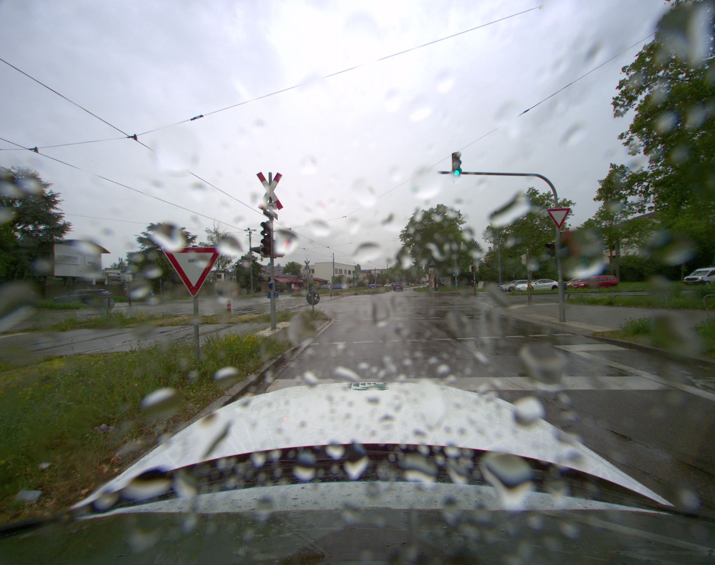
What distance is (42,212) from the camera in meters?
35.8

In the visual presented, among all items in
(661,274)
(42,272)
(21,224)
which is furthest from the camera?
(661,274)

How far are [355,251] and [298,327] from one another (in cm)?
2732

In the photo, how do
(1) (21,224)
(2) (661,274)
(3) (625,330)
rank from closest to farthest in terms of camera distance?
(3) (625,330) → (1) (21,224) → (2) (661,274)

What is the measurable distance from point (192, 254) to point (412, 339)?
5314 mm

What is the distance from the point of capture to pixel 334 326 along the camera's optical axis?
364 inches

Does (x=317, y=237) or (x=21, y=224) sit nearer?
(x=317, y=237)

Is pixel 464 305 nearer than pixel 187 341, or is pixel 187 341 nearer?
pixel 187 341

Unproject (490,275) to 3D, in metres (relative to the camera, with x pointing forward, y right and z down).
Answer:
(67.98, 32.39, -1.38)

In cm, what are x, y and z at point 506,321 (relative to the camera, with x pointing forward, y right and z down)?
(972, 523, 146)

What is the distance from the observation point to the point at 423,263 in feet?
190

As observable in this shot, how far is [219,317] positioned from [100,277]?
53.5 meters

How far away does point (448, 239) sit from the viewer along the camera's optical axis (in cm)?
4748

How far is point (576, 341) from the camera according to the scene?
6.50 m

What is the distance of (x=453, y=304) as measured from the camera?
16.7 meters

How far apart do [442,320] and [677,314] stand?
25.1ft

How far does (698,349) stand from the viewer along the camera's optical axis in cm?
502

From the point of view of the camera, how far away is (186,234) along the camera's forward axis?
223 ft

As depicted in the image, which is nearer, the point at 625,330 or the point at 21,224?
the point at 625,330

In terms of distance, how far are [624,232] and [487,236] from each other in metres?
19.3

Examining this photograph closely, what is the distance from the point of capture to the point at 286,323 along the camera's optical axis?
33.3ft

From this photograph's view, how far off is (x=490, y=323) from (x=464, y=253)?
44002 mm

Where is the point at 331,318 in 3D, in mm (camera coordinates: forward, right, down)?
(11162, -1300, 1534)
